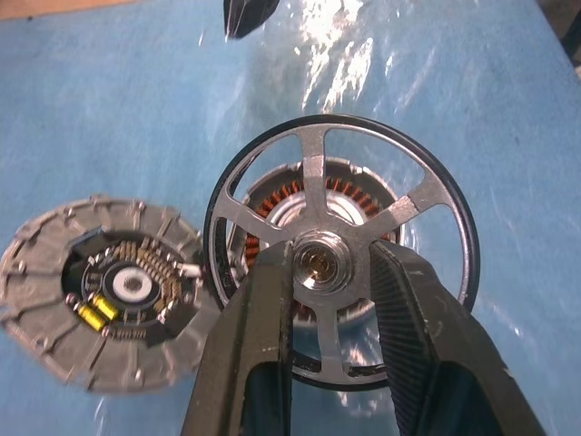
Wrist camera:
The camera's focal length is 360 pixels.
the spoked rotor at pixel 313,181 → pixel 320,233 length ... 1.5 centimetres
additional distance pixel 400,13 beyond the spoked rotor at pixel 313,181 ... 20.0 centimetres
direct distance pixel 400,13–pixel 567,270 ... 24.0 centimetres
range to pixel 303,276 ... 10.1 centimetres
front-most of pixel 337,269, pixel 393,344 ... pixel 393,344
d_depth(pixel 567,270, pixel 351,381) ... 8.3 centimetres
